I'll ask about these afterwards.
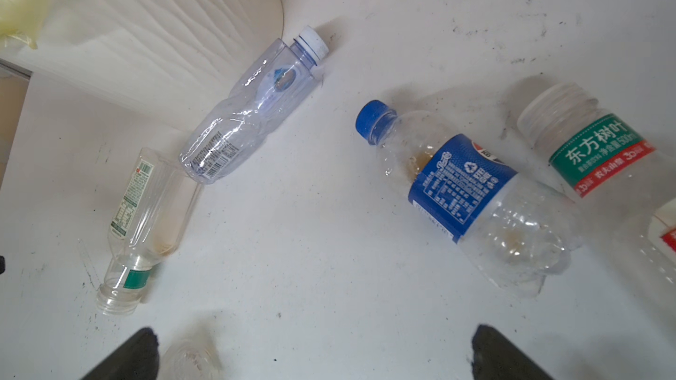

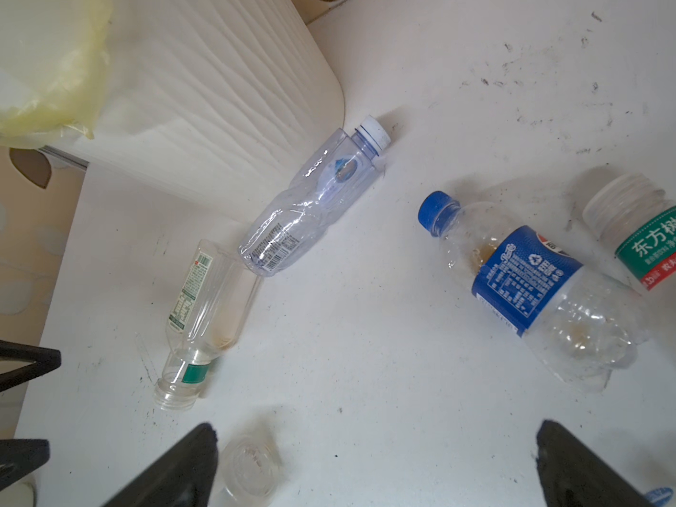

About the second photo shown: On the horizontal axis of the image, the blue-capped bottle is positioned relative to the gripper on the right.
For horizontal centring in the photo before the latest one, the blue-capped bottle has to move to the left.
